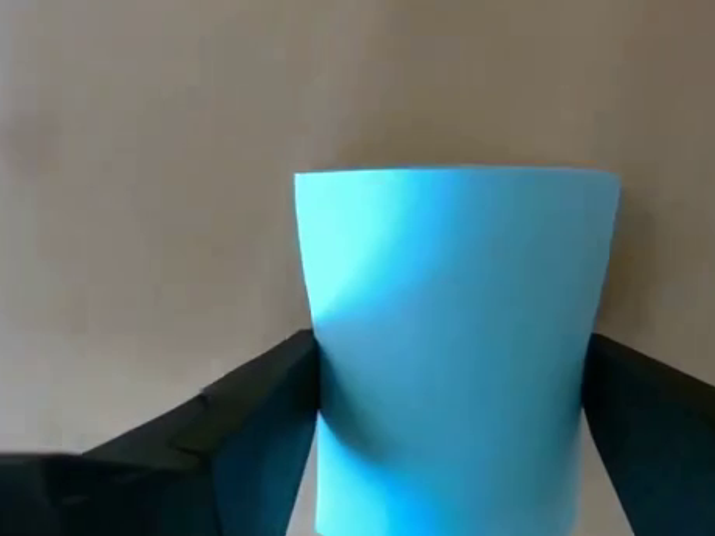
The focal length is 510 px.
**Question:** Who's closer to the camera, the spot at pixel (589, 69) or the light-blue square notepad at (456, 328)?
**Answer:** the light-blue square notepad at (456, 328)

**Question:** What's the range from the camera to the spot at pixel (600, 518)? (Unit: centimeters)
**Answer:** 12.5 cm

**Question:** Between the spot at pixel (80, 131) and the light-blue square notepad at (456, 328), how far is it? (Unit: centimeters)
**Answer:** 8.5 cm

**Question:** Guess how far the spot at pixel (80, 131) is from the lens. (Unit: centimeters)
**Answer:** 10.7 cm

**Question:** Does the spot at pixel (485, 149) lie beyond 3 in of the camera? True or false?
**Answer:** true

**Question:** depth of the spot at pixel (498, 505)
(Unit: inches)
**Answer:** 3.4 in

